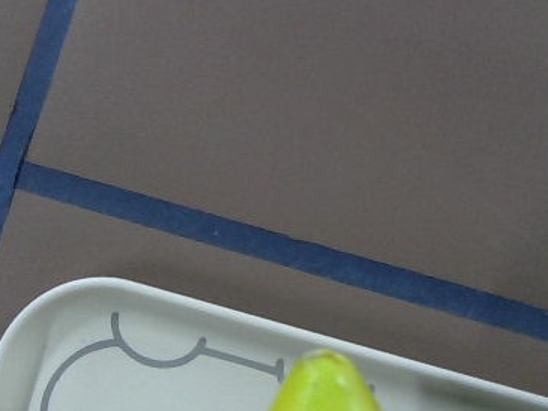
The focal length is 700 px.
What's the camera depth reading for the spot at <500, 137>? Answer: 23.0 cm
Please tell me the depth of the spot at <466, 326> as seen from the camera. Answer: 22.2 cm
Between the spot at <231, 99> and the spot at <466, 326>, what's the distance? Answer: 10.6 cm
